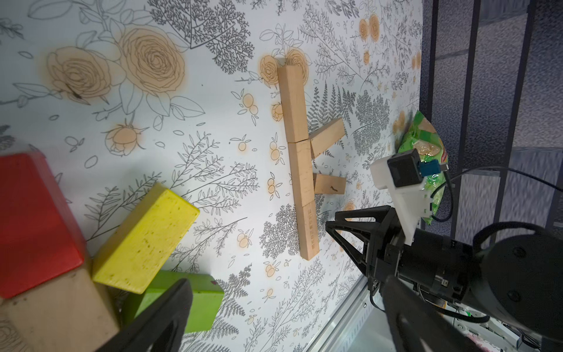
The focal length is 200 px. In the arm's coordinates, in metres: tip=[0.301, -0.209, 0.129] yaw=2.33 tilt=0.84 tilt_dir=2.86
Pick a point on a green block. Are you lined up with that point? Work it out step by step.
Green block: pixel (206, 289)
Where the gripper would land if lowered straight down: (198, 228)
Error right in the picture ~ -0.004 m
Error up in the picture ~ -0.040 m
Picture right, in the arm's axes = (cos(yaw), sin(yaw)) = (cos(2.33), sin(2.33)) = (-0.688, 0.725)
Picture up, in the arm's axes = (-sin(yaw), cos(yaw)) = (-0.725, -0.688)
Move = error right * picture right + error up * picture up = -0.004 * (-0.688, 0.725) + (-0.040) * (-0.725, -0.688) = (0.032, 0.025) m
Target = tip + move = (0.301, -0.209) + (0.032, 0.025) = (0.333, -0.184) m
Distance to move = sqrt(0.032**2 + 0.025**2) = 0.041 m
Lined up (within 0.02 m)? 0.041 >= 0.02, so no
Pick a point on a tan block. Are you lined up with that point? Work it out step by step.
Tan block: pixel (290, 76)
Where the gripper would land if lowered straight down: (198, 228)
Error right in the picture ~ 0.091 m
Error up in the picture ~ 0.137 m
Picture right, in the arm's axes = (cos(yaw), sin(yaw)) = (cos(2.33), sin(2.33)) = (-0.688, 0.725)
Picture up, in the arm's axes = (-sin(yaw), cos(yaw)) = (-0.725, -0.688)
Move = error right * picture right + error up * picture up = 0.091 * (-0.688, 0.725) + 0.137 * (-0.725, -0.688) = (-0.162, -0.028) m
Target = tip + move = (0.301, -0.209) + (-0.162, -0.028) = (0.139, -0.237) m
Distance to move = sqrt((-0.162)**2 + (-0.028)**2) = 0.164 m
Lined up (within 0.02 m)? 0.164 >= 0.02, so no
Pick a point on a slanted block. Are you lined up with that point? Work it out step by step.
Slanted block: pixel (53, 254)
Where the gripper would land if lowered straight down: (198, 228)
Error right in the picture ~ -0.080 m
Error up in the picture ~ 0.013 m (measured parallel to the ground, though from here the point appears below the landing spot)
Picture right, in the arm's axes = (cos(yaw), sin(yaw)) = (cos(2.33), sin(2.33)) = (-0.688, 0.725)
Picture up, in the arm's axes = (-sin(yaw), cos(yaw)) = (-0.725, -0.688)
Move = error right * picture right + error up * picture up = -0.080 * (-0.688, 0.725) + 0.013 * (-0.725, -0.688) = (0.046, -0.067) m
Target = tip + move = (0.301, -0.209) + (0.046, -0.067) = (0.347, -0.276) m
Distance to move = sqrt(0.046**2 + (-0.067)**2) = 0.081 m
Lined up (within 0.02 m)? 0.081 >= 0.02, so no
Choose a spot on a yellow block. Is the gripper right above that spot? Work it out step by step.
Yellow block: pixel (132, 257)
Where the gripper would land if lowered straight down: (198, 228)
Error right in the picture ~ -0.050 m
Error up in the picture ~ 0.002 m
Picture right, in the arm's axes = (cos(yaw), sin(yaw)) = (cos(2.33), sin(2.33)) = (-0.688, 0.725)
Picture up, in the arm's axes = (-sin(yaw), cos(yaw)) = (-0.725, -0.688)
Move = error right * picture right + error up * picture up = -0.050 * (-0.688, 0.725) + 0.002 * (-0.725, -0.688) = (0.033, -0.038) m
Target = tip + move = (0.301, -0.209) + (0.033, -0.038) = (0.334, -0.247) m
Distance to move = sqrt(0.033**2 + (-0.038)**2) = 0.050 m
Lined up (within 0.02 m)? 0.050 >= 0.02, so no
